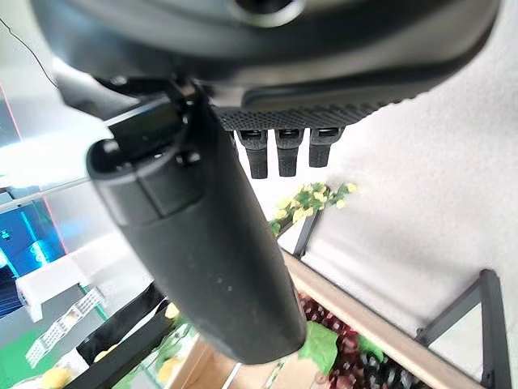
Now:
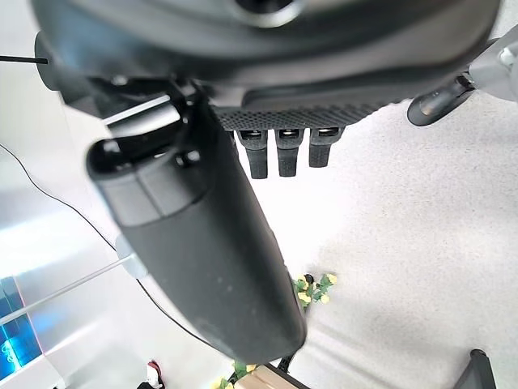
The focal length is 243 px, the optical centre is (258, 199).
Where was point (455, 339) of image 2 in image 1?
[468, 256]
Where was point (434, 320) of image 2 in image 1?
[450, 236]
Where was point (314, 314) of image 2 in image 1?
[324, 225]
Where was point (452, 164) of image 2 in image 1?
out of view
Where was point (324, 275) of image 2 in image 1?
[342, 184]
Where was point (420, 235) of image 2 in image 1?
[462, 141]
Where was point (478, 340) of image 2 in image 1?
[493, 259]
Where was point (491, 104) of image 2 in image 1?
out of view
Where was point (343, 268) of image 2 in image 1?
[364, 178]
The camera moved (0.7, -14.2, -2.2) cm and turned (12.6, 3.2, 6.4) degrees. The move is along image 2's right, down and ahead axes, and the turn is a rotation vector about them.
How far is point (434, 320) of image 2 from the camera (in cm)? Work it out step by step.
In image 1: (450, 236)
Lens distortion: small
Corrected for the turn = (450, 236) rotated by (-12.6, -3.2, -6.4) degrees = (443, 269)
Disparity in y = 269 - 320 = -51 px
Pixels from centre = 269 - 199 = 70 px
Depth = (focal length · move down - pixels from centre · move ahead) / disparity = (243 · (-14.2) - 70 · (-2.2)) / (-51) = (-3450.6 - (-154)) / (-51) = -3296.6 / (-51) = 64.6 cm
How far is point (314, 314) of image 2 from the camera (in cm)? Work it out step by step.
In image 1: (324, 225)
Lens distortion: small
Corrected for the turn = (324, 225) rotated by (-12.6, -3.2, -6.4) degrees = (318, 273)
Disparity in y = 273 - 314 = -41 px
Pixels from centre = 273 - 199 = 74 px
Depth = (focal length · move down - pixels from centre · move ahead) / disparity = (243 · (-14.2) - 74 · (-2.2)) / (-41) = (-3450.6 - (-162.8)) / (-41) = -3287.8 / (-41) = 80.2 cm
